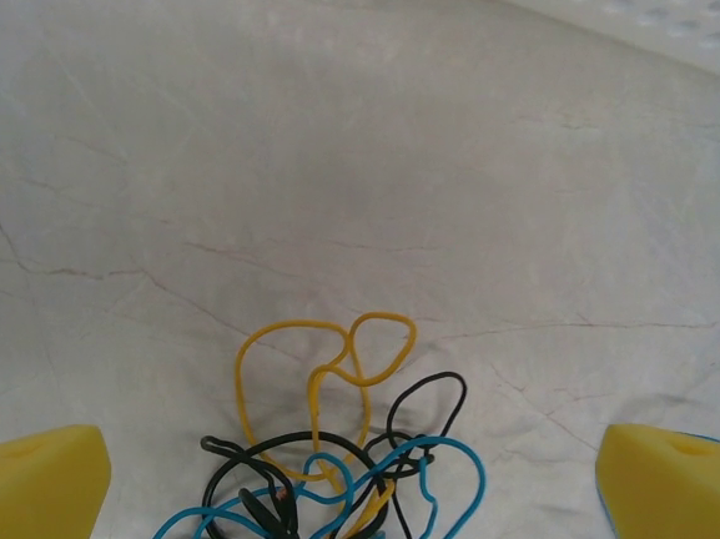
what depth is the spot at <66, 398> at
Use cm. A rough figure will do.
~15 centimeters
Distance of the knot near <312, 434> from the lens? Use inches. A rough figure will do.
~6 inches
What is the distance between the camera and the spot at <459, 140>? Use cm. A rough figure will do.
~19 centimeters
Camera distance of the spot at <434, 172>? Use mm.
~184 millimeters
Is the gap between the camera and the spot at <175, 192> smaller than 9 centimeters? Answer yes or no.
No
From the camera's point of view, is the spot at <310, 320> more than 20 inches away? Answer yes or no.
No
